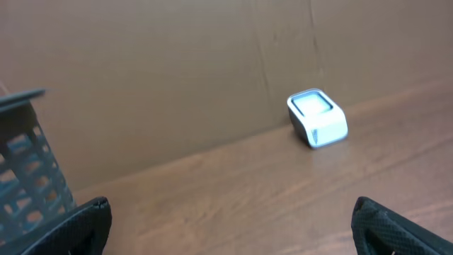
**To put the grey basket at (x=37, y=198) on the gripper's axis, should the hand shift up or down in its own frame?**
Down.

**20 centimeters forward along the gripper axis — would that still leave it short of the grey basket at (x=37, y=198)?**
Nope.

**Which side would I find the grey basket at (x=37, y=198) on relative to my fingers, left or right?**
left

